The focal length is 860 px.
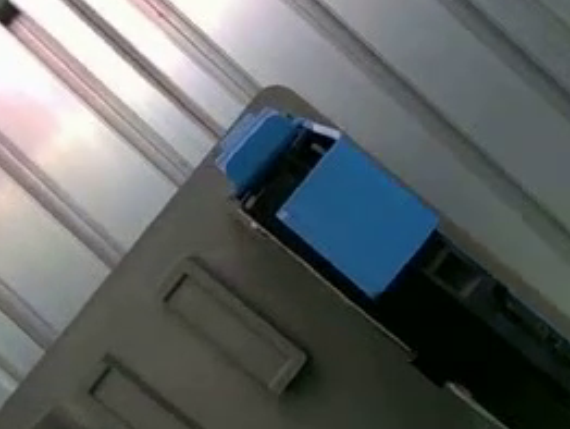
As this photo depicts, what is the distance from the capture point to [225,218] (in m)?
0.32

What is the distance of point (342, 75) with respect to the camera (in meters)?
0.32

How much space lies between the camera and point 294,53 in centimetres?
32.4

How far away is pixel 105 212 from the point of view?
1.072ft

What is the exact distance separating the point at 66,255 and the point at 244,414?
0.09 m

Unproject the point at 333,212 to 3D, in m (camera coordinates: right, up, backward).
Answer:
(0.010, 0.001, -0.169)

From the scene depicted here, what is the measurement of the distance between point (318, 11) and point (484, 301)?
0.594 feet

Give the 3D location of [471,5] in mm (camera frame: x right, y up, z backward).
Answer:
(71, 80, -323)

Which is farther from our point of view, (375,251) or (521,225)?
(521,225)

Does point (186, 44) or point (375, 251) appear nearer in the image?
point (375, 251)

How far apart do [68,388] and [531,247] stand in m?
0.18

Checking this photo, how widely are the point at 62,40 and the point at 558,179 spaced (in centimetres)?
19.6

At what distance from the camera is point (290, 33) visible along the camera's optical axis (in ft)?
1.06

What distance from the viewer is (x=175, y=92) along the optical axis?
1.067 feet

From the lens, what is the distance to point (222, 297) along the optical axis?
311 millimetres

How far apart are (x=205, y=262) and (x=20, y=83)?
0.320 ft

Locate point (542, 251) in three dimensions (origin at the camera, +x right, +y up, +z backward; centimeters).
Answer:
(9.8, -1.4, -32.6)

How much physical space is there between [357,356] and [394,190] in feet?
0.53

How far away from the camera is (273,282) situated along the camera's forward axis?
1.046 ft

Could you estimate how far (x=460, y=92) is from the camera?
0.32m
